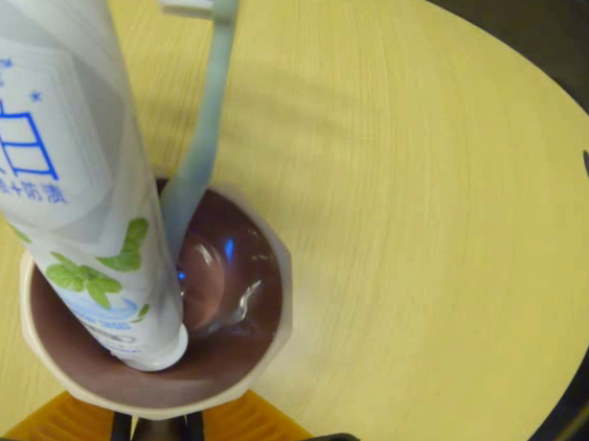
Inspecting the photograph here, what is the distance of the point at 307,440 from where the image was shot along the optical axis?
0.076 m

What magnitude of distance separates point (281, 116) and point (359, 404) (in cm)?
23.9

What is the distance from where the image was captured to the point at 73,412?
0.073 m

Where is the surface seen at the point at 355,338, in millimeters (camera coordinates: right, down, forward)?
(47, 87, 224)

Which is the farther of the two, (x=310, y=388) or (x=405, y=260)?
(x=405, y=260)

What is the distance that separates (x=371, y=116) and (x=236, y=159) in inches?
4.69

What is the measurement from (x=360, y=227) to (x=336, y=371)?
0.362 feet

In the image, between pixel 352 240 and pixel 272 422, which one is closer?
pixel 272 422

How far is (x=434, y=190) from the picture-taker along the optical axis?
0.264 m

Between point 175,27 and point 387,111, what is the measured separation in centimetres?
18.8

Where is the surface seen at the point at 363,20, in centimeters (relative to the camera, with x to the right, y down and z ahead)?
(9.4, -21.9, 29.0)

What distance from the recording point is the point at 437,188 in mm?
265

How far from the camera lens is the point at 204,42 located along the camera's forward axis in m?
0.240

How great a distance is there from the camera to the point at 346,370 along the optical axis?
219mm

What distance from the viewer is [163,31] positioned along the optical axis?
0.768 feet

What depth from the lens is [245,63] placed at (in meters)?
0.244

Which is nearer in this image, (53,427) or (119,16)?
(53,427)

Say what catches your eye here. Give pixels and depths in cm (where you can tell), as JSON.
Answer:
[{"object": "white toothpaste tube", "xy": [15, 108]}, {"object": "pale green toothbrush", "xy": [204, 136]}, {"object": "wooden desktop", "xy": [407, 254], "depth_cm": 24.6}, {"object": "cream cup", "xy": [266, 353]}]
